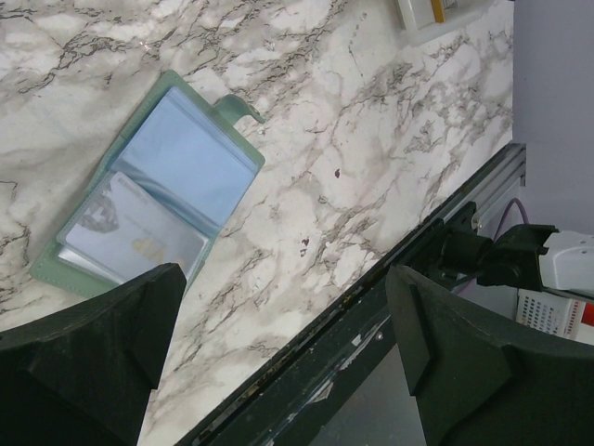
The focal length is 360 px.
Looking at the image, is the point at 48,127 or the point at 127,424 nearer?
the point at 127,424

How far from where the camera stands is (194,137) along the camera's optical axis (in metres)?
0.26

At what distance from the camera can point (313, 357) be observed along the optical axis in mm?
425

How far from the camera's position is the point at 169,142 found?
0.25 m

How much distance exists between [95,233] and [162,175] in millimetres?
58

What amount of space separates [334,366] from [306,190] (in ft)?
0.76

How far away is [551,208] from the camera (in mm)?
718

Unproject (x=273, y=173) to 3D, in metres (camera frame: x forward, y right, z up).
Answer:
(0.329, -0.024, 0.049)

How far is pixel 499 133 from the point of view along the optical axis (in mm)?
636

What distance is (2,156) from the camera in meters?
0.20

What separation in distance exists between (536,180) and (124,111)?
2.462 feet

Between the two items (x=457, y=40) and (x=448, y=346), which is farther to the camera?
(x=457, y=40)

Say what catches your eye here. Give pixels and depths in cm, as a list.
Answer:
- black rail [371, 317]: 48.8 cm

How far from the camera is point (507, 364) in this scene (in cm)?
6.7

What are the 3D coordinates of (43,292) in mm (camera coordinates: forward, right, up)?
(229, -163, -41)

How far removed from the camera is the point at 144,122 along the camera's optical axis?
9.36 inches

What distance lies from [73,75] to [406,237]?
41.5 cm

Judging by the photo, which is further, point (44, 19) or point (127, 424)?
point (44, 19)
